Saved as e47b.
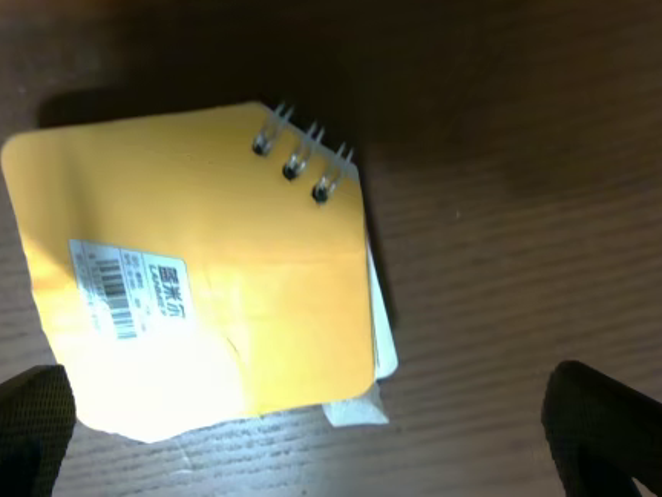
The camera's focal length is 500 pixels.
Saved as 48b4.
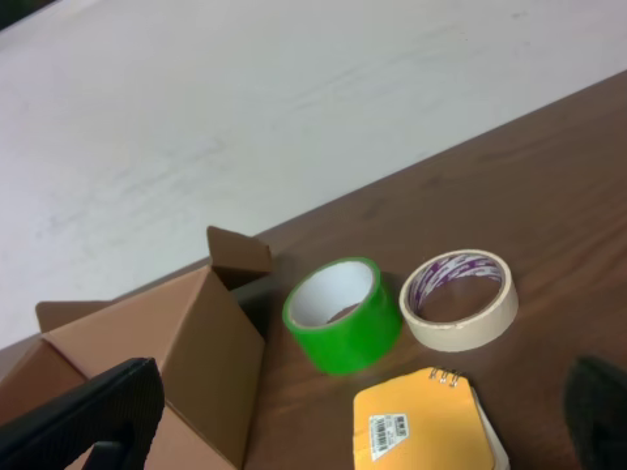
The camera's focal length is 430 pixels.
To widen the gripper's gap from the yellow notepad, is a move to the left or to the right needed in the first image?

right

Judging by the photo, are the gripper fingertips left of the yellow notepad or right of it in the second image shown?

left

